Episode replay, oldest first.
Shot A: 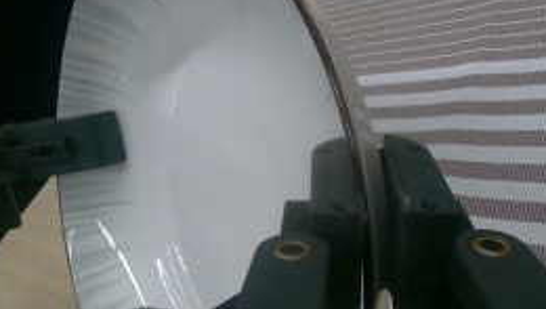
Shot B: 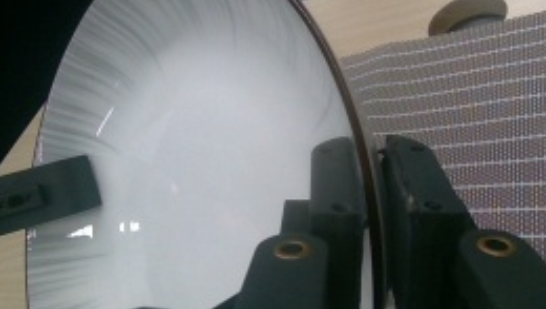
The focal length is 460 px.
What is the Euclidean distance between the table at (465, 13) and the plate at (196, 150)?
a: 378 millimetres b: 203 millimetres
b
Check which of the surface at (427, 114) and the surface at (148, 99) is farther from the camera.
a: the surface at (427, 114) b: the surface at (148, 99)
a
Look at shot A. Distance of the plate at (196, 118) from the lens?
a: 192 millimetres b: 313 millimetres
a
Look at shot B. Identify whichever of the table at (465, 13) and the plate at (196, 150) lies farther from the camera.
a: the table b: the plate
a
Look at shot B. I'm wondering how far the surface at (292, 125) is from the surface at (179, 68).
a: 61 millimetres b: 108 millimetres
a
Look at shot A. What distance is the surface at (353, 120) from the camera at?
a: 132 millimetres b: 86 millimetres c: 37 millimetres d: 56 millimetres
b
